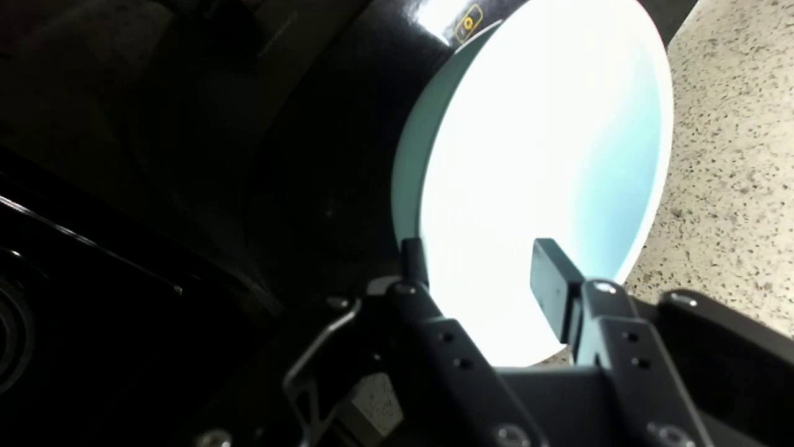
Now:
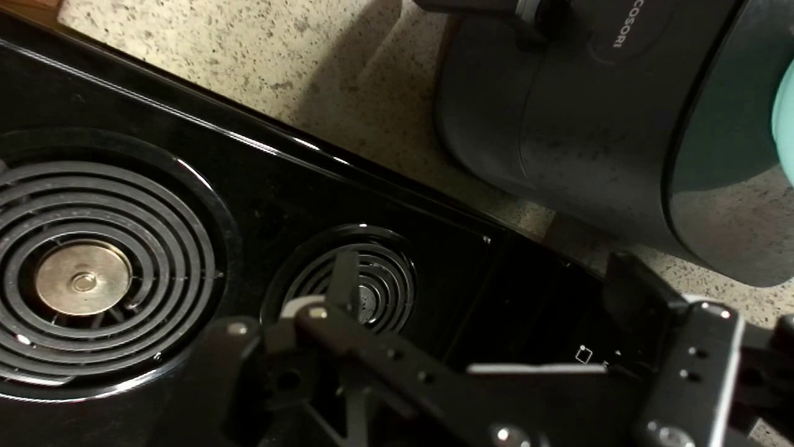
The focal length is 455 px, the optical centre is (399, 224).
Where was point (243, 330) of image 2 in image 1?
on the gripper
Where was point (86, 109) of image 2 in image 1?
out of view
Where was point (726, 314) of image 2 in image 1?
on the gripper
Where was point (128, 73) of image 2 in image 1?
out of view
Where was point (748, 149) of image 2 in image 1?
[375, 203]
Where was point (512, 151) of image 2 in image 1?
[163, 167]
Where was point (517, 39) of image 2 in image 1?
[200, 42]
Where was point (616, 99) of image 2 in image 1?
[236, 109]
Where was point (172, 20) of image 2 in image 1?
out of view
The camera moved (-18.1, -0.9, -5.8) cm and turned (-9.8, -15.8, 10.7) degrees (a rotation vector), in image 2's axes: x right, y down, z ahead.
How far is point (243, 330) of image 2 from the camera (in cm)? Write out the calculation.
In image 1: it moves with the camera, so can't triangulate
Estimated depth ≈ 10.7 cm
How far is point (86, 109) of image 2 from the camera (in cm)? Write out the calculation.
In image 1: out of view, so can't triangulate
Estimated depth ≈ 32.3 cm
